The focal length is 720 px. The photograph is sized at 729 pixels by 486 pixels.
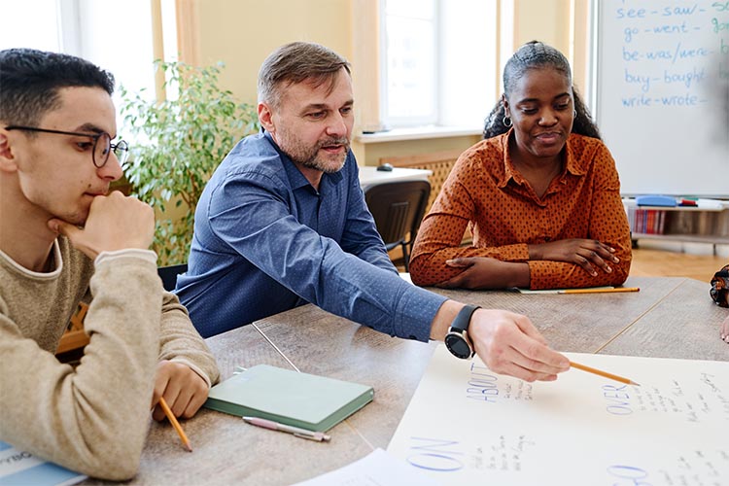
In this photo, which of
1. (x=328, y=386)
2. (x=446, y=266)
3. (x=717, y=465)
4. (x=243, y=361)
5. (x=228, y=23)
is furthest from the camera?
(x=228, y=23)

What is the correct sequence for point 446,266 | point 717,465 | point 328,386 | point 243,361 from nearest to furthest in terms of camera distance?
point 717,465 → point 328,386 → point 243,361 → point 446,266

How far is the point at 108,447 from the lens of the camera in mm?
804

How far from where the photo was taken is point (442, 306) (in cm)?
124

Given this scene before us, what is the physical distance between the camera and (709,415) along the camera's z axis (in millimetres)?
952

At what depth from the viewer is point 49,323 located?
110cm

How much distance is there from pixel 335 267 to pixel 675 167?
287 centimetres

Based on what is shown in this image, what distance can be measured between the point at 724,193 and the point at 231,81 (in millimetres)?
2546

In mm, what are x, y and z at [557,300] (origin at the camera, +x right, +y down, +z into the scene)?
(444, 133, 1667)

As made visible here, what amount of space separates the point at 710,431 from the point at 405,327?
510 mm

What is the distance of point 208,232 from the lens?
168 cm

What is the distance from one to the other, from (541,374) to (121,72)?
3.14 meters

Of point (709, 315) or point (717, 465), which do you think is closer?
point (717, 465)

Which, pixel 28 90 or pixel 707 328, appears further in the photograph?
pixel 707 328

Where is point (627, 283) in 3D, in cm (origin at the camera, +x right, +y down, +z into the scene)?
(67, 10, 185)

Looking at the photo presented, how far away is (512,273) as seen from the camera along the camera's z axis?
1.79 meters

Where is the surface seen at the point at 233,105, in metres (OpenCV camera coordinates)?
(-0.60, -0.63, 3.30)

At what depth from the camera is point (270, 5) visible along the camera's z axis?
13.1 feet

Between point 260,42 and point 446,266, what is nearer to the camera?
point 446,266

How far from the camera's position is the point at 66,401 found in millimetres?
804

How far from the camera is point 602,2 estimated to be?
143 inches

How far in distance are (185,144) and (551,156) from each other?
174cm

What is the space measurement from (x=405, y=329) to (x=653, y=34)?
2943mm
